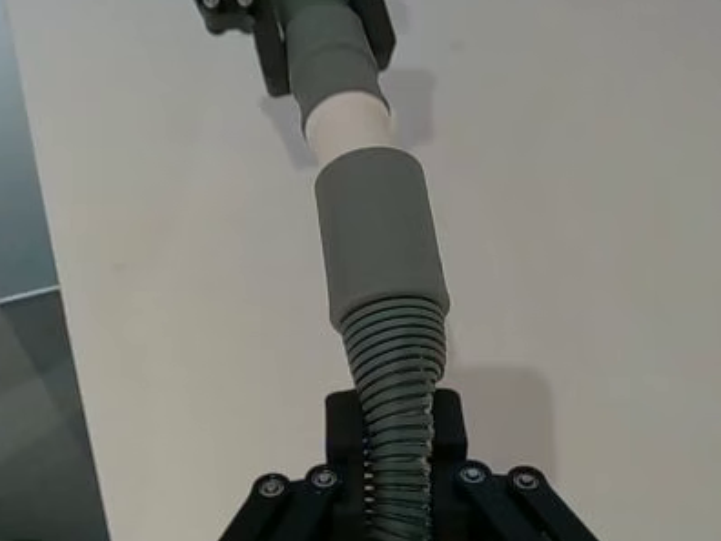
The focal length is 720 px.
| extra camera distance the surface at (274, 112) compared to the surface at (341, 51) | 17 cm |
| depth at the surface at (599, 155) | 36 cm |
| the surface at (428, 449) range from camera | 15 cm |
